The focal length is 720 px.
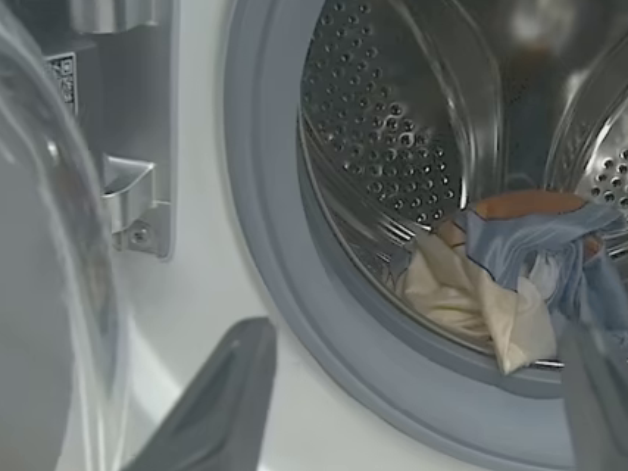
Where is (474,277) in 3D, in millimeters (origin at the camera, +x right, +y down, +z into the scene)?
(98, 26, 435)

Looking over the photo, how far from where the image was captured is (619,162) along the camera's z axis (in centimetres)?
65.8

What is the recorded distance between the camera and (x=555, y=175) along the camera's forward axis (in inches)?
26.31

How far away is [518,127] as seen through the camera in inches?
25.88

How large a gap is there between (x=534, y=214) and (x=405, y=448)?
0.558 ft

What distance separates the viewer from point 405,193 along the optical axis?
704mm

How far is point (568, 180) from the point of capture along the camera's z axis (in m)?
0.666

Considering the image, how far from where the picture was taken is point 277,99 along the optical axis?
0.965ft

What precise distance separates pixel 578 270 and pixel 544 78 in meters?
0.251

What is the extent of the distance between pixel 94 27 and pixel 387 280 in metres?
0.244

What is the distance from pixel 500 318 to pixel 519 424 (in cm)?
6.5

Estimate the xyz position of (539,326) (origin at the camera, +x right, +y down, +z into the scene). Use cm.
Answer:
(13.9, 5.7, 43.4)

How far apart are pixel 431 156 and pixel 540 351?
0.964ft

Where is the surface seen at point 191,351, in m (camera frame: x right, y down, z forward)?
(-0.057, 0.056, 0.362)

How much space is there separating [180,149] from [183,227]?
0.037 m

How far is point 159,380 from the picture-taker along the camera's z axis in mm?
366

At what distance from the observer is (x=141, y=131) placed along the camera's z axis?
1.013 feet

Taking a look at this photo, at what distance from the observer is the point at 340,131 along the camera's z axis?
26.85 inches
